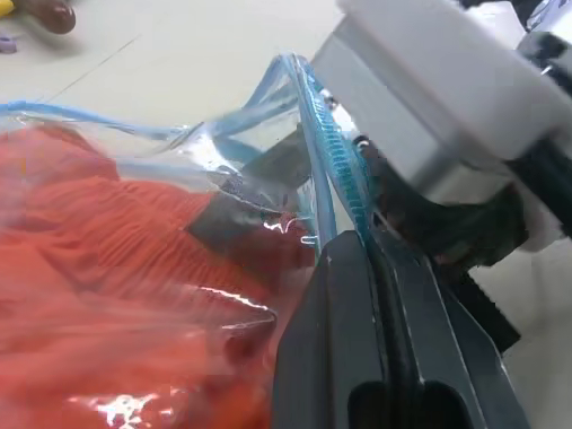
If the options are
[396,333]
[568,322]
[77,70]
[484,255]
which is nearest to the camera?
[396,333]

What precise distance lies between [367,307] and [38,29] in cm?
55.5

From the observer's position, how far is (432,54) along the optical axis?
8.0 centimetres

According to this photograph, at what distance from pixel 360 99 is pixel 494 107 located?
0.101 ft

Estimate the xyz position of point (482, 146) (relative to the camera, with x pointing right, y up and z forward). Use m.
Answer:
(0.035, 0.012, 0.078)

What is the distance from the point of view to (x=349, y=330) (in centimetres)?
6.1

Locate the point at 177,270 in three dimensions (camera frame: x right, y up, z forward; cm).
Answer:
(-3.2, -1.7, 13.4)

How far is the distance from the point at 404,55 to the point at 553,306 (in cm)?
18.1

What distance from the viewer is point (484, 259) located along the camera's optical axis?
13.2 centimetres

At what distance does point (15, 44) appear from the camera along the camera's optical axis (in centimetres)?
44.9

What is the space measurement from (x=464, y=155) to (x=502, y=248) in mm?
62

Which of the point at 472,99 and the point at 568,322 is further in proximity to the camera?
the point at 568,322

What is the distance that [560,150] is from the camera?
3.32 inches

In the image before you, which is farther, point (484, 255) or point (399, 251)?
point (484, 255)

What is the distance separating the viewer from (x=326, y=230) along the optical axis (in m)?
0.095

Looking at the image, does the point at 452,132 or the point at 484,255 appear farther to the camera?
the point at 484,255

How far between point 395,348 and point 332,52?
0.068m

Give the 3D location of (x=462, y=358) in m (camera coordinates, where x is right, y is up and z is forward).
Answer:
(0.024, -0.020, 0.059)

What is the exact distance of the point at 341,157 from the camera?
9.8 centimetres

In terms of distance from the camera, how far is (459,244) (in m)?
0.122

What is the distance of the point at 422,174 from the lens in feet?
0.291

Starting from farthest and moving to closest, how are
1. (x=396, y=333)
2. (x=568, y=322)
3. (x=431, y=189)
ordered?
(x=568, y=322) > (x=431, y=189) > (x=396, y=333)

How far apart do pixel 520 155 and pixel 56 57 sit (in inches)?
18.90
